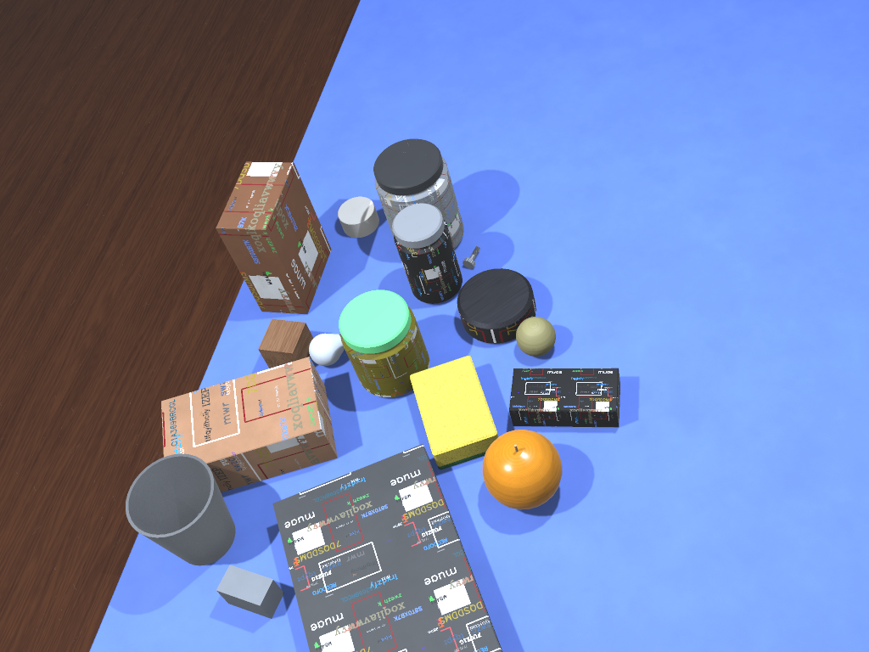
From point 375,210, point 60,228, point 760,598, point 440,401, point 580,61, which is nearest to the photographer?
point 760,598

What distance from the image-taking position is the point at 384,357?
41.48 inches

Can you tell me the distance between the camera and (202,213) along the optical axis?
247.0 centimetres

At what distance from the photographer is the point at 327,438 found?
3.459ft

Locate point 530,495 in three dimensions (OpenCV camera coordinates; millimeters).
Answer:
(90, 158, 958)

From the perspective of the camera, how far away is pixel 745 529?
3.101 feet

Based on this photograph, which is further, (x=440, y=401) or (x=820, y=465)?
(x=440, y=401)

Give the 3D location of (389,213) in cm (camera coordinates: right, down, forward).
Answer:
(-5.1, -12.9, 117.3)

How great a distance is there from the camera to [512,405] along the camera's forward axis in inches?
40.99

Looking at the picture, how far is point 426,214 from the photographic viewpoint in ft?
3.65

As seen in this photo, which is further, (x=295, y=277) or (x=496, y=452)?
(x=295, y=277)

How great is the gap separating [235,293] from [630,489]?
4.791ft

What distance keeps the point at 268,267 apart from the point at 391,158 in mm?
186

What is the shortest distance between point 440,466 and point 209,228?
1535 mm

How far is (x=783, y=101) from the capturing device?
1.26 metres

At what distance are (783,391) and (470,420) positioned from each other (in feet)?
1.03

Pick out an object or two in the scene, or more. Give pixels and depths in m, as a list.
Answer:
- bulb (326, 349): 1.135 m
- ball (535, 336): 1.078 m

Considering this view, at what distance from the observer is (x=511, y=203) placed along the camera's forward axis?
49.41 inches
